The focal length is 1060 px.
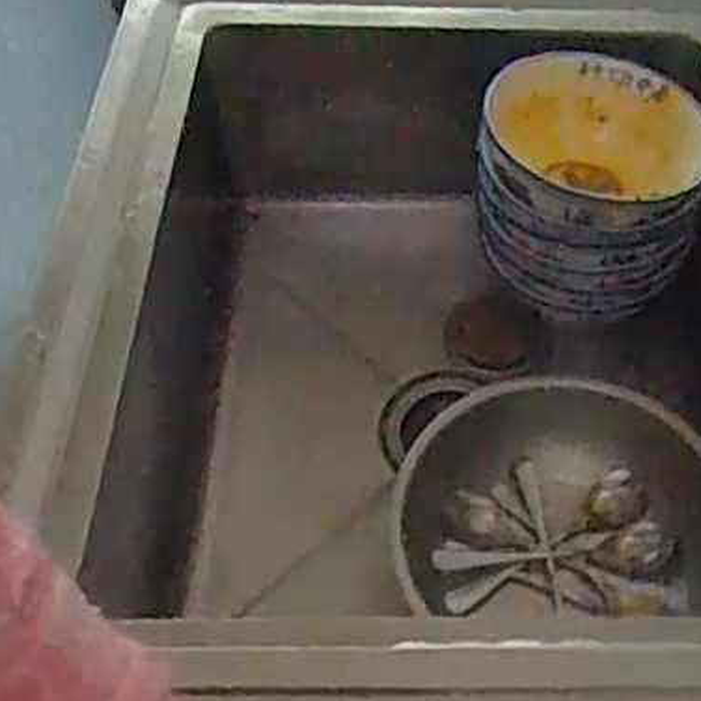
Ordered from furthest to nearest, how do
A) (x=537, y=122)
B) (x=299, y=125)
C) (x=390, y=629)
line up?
(x=299, y=125)
(x=537, y=122)
(x=390, y=629)

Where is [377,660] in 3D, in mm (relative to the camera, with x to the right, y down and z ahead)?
(15, 157, 552)

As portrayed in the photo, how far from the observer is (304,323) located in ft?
3.18

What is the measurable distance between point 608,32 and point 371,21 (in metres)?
0.20

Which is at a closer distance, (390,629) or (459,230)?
(390,629)

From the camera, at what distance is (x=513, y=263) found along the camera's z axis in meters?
0.82

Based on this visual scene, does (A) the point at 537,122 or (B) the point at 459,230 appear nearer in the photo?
(A) the point at 537,122

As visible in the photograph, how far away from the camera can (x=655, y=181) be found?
2.722 feet

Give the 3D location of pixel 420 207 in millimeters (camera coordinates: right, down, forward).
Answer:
(66, -134, 981)

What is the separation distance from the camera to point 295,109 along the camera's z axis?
949 mm

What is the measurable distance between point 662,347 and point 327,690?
0.40 metres

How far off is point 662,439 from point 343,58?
1.384 ft

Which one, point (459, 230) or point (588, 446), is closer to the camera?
point (588, 446)

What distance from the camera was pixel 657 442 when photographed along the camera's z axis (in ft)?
2.62

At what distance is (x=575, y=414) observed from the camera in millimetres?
817

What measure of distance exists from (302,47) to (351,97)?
0.214ft

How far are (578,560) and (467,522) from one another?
0.09 metres

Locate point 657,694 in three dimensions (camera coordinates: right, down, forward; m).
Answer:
(0.156, 0.174, 0.534)

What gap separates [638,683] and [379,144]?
0.57 m

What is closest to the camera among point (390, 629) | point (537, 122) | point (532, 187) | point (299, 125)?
point (390, 629)

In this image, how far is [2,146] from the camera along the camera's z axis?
6.282 ft

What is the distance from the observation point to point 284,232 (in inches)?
38.46

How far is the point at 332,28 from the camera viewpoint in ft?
2.93
